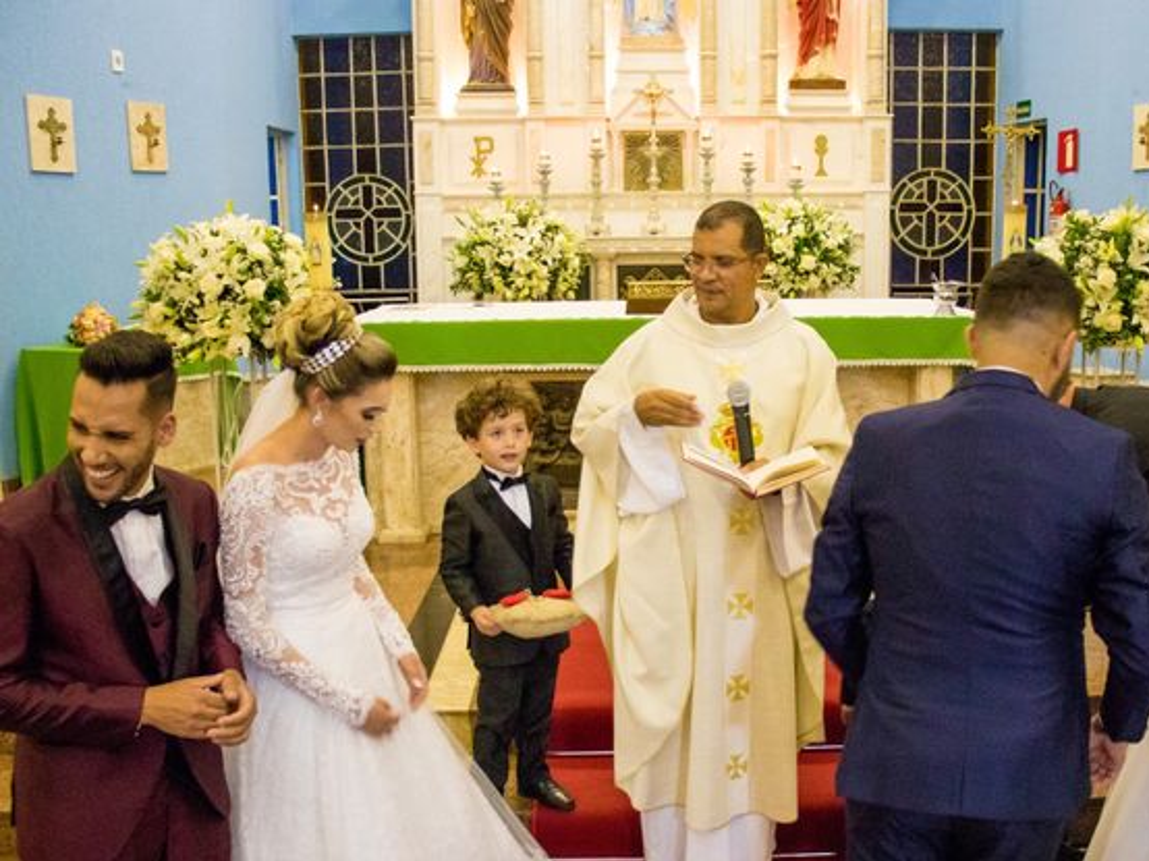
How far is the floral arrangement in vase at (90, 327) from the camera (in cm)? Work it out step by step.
Endpoints: (66, 341), (113, 314)
Real size ≈ 32.0 cm
Size in pixels = sqrt((113 - 66)^2 + (341 - 314)^2) = 54 px
Focal length ≈ 1340 px
Distance = focal length * real size / size in pixels = 1340 * 32.0 / 54 = 794.1 cm
